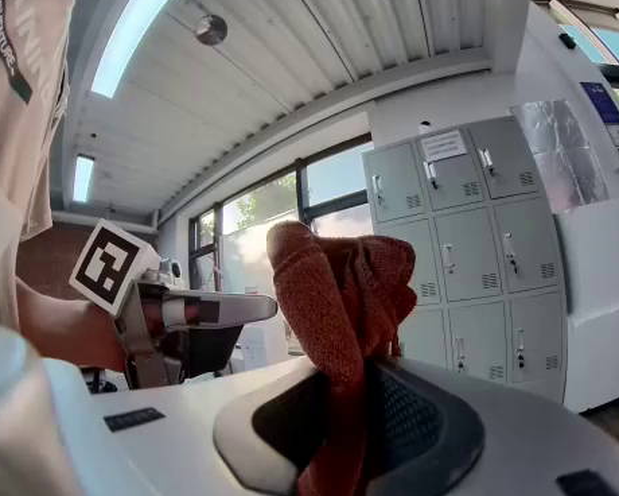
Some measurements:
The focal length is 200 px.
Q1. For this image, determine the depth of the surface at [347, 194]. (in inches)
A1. Approx. 77.0 inches

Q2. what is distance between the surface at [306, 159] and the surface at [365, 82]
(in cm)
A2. Approx. 108.1 centimetres

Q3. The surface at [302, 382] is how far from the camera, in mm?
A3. Approx. 80 millimetres

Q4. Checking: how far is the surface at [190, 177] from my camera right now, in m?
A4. Approx. 3.035 metres

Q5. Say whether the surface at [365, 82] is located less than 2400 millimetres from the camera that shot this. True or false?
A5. True

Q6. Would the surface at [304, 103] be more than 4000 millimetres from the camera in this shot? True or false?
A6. False

